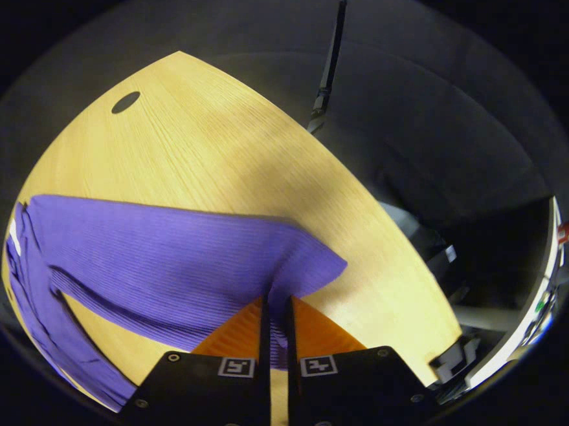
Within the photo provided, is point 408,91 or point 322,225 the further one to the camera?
point 408,91

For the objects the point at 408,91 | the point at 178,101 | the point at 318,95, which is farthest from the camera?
the point at 318,95

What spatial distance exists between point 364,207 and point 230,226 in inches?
4.11

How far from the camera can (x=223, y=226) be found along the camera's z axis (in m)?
0.150

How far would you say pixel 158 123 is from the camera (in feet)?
0.622

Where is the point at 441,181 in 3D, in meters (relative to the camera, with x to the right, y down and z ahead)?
(0.450, -0.106, 0.464)

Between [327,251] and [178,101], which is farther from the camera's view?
[178,101]

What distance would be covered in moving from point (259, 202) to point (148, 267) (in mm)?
113

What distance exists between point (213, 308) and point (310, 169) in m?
0.144

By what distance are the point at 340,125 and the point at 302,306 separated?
24.95 inches

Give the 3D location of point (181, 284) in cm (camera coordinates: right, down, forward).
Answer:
(-7.9, 6.2, 13.7)

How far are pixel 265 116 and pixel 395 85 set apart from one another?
1.256 feet

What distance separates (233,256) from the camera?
14.5 centimetres

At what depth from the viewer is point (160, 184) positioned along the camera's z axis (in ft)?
0.544

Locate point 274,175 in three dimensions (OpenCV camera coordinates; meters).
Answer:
(-0.008, -0.034, 0.164)

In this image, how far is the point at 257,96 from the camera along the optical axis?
193 millimetres

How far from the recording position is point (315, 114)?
607 millimetres

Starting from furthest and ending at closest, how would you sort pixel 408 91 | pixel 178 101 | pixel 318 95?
1. pixel 318 95
2. pixel 408 91
3. pixel 178 101

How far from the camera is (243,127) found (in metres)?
0.180

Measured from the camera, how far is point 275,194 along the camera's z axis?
159mm

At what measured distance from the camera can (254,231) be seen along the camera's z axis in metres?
0.148

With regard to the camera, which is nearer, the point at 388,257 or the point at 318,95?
the point at 388,257

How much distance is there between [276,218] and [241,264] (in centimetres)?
4.6
